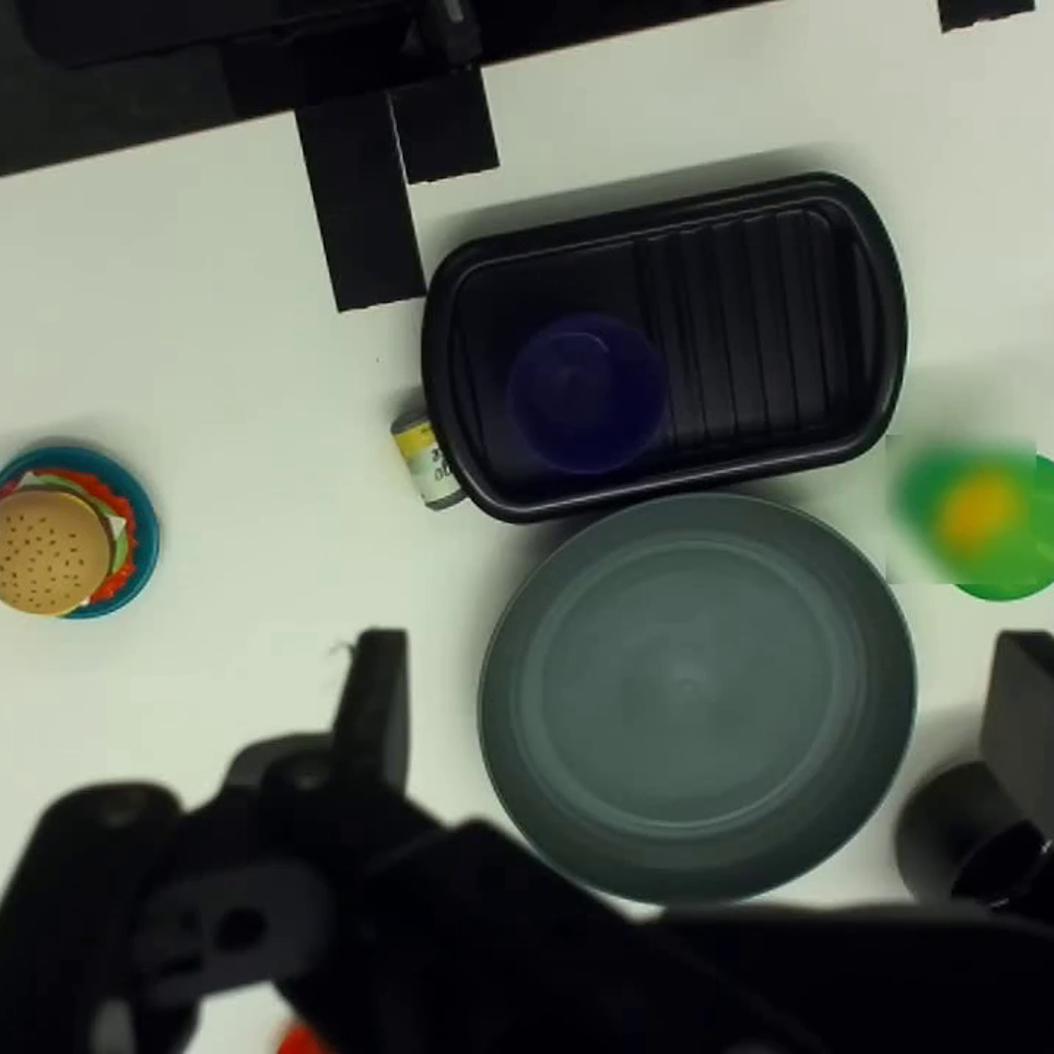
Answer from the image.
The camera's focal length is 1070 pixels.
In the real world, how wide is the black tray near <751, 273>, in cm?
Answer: about 15.2 cm
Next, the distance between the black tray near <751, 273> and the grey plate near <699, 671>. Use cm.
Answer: about 23.2 cm
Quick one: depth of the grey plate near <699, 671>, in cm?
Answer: about 64.1 cm
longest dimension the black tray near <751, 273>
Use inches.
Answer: about 10.3 in
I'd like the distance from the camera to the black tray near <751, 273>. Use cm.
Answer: about 58.3 cm
